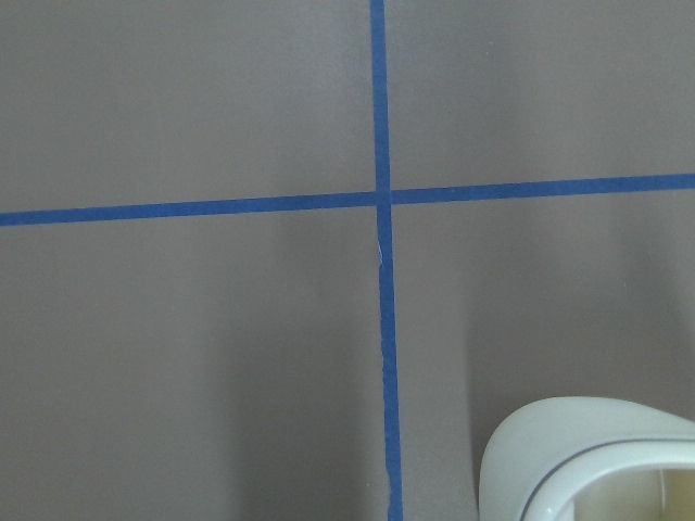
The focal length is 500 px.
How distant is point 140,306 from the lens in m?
0.359

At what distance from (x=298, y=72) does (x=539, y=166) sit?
181 mm

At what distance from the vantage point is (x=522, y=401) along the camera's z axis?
327mm

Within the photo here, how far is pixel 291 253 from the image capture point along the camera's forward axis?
35.0 cm

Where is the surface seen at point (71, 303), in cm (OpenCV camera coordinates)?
(-20.2, 3.2, 36.5)

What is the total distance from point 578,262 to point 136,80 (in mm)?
340

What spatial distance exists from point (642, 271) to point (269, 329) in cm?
25.0

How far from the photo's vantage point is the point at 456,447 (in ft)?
1.079

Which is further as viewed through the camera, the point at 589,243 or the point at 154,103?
the point at 154,103

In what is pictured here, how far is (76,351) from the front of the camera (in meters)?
0.361

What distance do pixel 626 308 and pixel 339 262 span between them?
0.190 meters

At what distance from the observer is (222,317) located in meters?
0.352

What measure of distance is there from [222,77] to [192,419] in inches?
9.64

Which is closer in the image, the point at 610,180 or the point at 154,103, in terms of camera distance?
the point at 610,180

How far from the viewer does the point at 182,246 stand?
359 millimetres

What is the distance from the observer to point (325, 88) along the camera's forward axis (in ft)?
1.171

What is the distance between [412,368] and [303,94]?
0.206 meters

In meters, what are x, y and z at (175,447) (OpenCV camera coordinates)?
(-0.120, 0.131, 0.348)

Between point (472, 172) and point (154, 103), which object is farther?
point (154, 103)

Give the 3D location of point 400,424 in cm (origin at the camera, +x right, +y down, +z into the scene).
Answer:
(3.4, 11.1, 33.4)

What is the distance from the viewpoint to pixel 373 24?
0.357m
